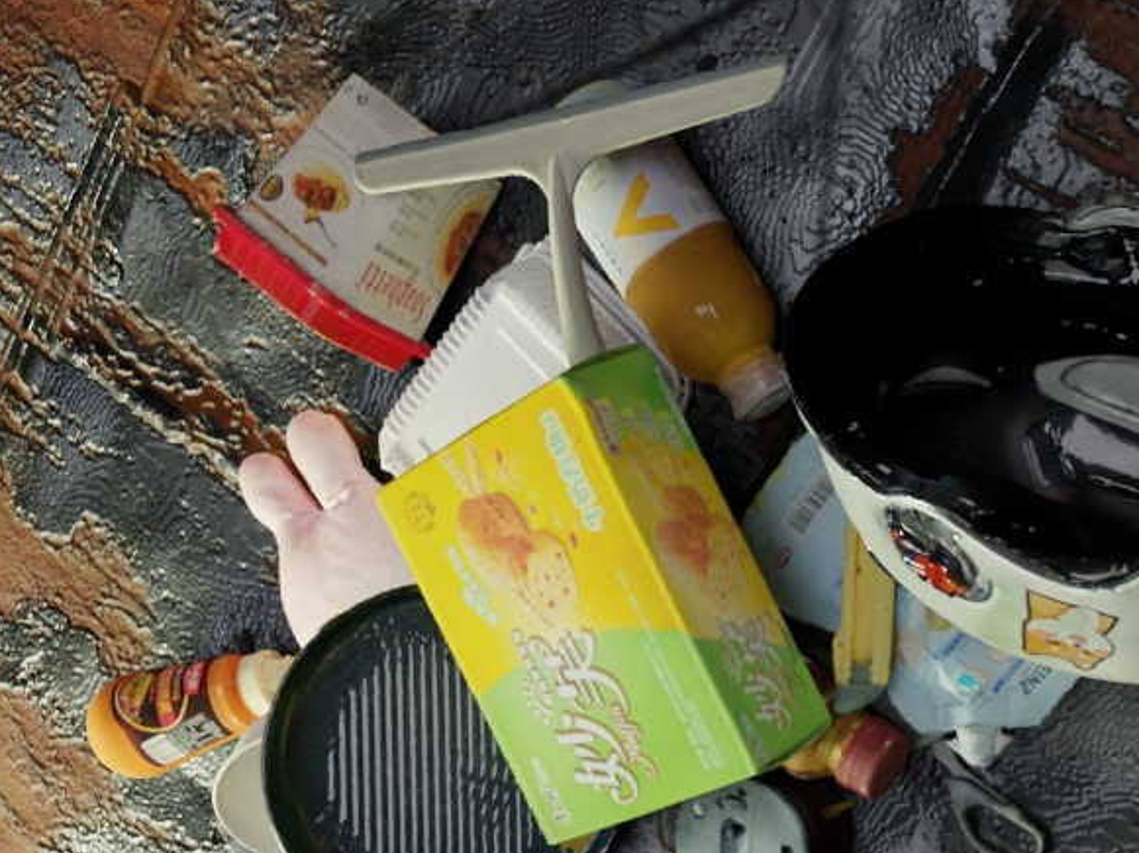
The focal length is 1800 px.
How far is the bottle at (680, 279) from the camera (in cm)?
93.6
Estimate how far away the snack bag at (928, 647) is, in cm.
90.5
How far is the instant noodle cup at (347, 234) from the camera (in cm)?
99.9
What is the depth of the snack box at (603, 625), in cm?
89.1
